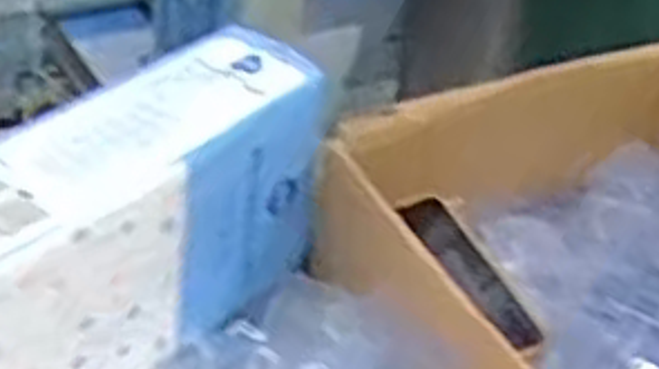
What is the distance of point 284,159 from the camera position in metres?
0.83

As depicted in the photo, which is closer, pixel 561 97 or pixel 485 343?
pixel 485 343

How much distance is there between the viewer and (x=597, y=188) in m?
0.98

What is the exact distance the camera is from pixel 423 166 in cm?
93.7

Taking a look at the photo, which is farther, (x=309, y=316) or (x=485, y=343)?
(x=309, y=316)

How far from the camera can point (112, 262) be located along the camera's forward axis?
2.396 feet

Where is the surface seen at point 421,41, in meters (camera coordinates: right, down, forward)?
(0.112, -0.175, 1.628)

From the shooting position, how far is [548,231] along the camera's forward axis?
0.94m

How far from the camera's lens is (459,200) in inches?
37.86

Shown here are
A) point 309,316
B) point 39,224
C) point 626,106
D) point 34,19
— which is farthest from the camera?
point 34,19

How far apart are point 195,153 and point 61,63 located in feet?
4.70

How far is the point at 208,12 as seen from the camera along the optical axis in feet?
5.39

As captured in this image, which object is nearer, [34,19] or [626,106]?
[626,106]

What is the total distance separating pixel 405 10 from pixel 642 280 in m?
0.71

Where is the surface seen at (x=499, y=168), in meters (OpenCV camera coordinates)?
(0.125, -0.012, 0.981)

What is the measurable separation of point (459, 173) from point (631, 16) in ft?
1.97

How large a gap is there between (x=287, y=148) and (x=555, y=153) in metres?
0.25

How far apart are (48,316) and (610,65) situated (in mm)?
464

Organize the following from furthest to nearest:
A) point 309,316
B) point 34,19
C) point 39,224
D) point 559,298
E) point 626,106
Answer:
1. point 34,19
2. point 626,106
3. point 559,298
4. point 309,316
5. point 39,224

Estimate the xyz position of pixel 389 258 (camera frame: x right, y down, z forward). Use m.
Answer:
(0.036, 0.044, 0.792)

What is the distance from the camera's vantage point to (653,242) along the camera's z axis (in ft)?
3.10

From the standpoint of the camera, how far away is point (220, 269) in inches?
32.44

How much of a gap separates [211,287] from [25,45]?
1.47m
